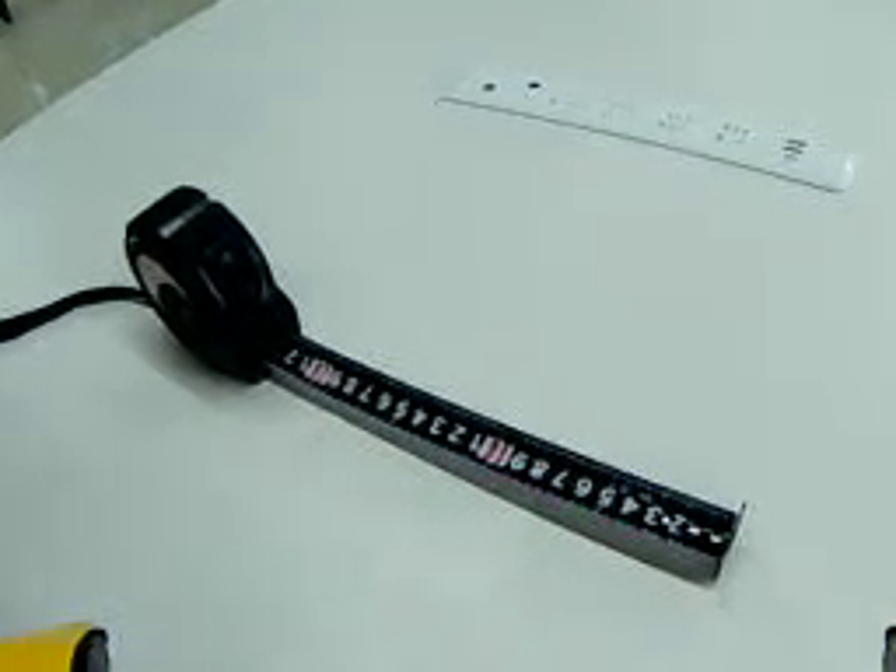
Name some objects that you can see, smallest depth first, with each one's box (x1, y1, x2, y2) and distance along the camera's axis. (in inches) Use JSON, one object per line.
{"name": "black tape measure", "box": [126, 186, 742, 581], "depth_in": 12.6}
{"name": "white power strip", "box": [441, 70, 854, 192], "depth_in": 19.1}

